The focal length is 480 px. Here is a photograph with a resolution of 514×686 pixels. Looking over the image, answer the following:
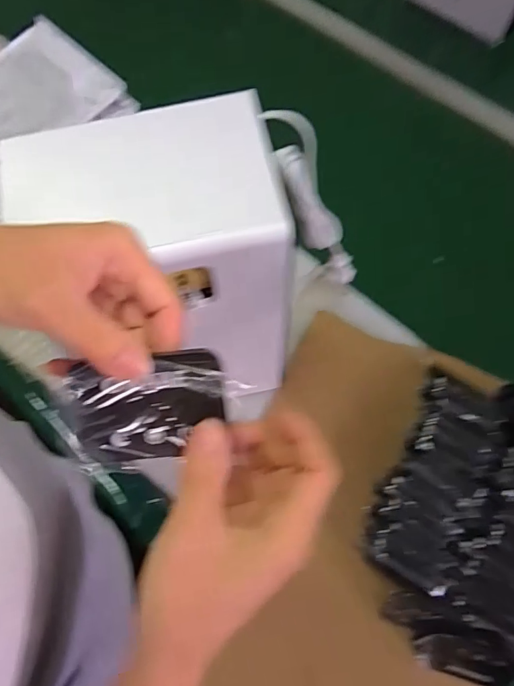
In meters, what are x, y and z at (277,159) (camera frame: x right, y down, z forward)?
(0.017, -0.165, 0.446)

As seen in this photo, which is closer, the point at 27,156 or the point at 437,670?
the point at 27,156

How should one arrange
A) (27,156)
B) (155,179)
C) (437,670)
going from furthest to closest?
(437,670) → (155,179) → (27,156)

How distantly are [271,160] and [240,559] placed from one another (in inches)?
13.71

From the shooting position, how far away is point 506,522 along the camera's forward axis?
0.517m

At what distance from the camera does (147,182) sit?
0.438 meters

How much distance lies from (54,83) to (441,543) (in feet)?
2.465

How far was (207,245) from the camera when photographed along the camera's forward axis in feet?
1.099

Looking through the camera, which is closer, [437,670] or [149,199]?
[149,199]

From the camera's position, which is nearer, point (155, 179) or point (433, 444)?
point (155, 179)

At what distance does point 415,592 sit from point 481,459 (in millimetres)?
166

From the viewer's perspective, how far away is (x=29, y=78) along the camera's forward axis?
26.22 inches

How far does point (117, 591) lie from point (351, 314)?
0.455m

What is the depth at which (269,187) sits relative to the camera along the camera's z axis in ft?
1.515

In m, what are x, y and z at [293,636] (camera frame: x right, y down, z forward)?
(0.042, 0.340, 0.533)

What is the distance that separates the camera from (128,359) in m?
0.238

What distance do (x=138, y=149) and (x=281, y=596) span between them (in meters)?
0.507

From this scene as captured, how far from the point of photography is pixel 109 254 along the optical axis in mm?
247

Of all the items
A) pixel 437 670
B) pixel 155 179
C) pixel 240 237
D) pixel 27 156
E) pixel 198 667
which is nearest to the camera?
pixel 198 667

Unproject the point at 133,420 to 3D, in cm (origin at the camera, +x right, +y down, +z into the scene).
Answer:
(-6.8, 4.3, 25.7)

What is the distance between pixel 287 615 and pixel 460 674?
7.56 inches

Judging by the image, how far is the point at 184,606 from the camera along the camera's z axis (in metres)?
0.224

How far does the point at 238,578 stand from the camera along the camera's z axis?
0.226 metres
